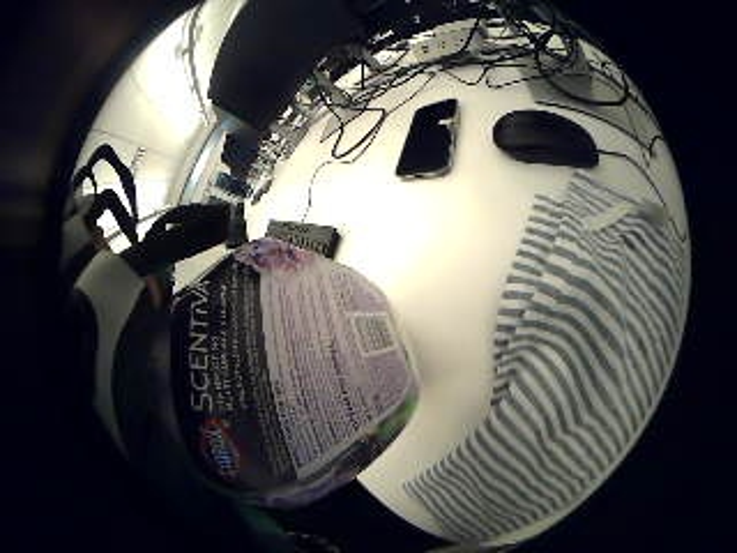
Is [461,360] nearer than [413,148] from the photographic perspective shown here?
Yes

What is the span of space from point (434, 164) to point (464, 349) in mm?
159

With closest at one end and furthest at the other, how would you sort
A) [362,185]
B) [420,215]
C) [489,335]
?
[489,335] < [420,215] < [362,185]

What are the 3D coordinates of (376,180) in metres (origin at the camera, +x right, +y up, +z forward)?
(0.002, 0.102, 0.202)

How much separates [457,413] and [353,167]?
0.991 feet

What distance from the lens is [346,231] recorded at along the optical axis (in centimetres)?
20.5

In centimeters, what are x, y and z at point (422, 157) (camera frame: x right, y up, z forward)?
(4.9, 10.9, 15.9)

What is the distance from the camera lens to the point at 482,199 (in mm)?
125

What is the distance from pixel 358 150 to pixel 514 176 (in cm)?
21.8

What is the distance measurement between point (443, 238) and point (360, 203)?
4.43 inches

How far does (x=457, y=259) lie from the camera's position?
0.13 m

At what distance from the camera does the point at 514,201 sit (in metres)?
0.11

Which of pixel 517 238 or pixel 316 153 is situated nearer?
pixel 517 238

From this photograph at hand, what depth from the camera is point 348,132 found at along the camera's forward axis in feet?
0.93

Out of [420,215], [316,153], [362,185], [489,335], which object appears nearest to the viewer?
[489,335]

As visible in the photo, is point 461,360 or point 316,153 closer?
point 461,360

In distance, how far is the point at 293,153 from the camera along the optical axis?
424 mm

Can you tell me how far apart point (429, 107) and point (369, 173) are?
4.99 inches

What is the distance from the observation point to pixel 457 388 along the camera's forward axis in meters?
0.10

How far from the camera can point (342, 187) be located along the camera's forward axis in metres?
0.24

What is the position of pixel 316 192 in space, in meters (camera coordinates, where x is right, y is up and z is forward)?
(-0.096, 0.121, 0.274)

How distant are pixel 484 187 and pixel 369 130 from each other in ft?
0.72

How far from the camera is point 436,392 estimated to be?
110 mm
